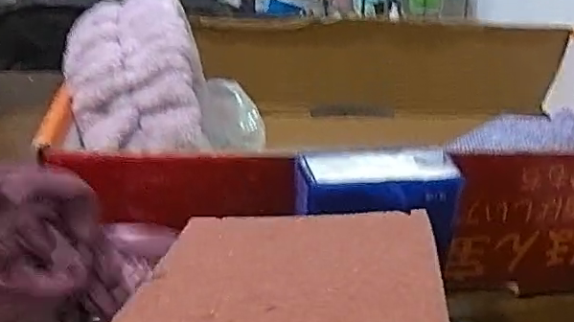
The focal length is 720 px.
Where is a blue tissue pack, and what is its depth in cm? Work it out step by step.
Pixel: (378, 180)
Edges: (297, 159), (457, 208)
Span in the image = √((457 − 297)² + (208 − 159)²) = 167 px
Real span ≈ 5.7 cm
Distance = focal length × real span / span in the image = 720 × 5.7 / 167 = 24.6 cm
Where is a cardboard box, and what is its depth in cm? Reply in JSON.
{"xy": [384, 86], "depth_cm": 49.2}
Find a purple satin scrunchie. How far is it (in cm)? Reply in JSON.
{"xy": [0, 253], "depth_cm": 19.3}
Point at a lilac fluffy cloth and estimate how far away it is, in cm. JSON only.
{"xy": [129, 76], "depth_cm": 29.0}
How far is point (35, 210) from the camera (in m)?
0.204
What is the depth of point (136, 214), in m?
0.259
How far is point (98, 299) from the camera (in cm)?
21.1
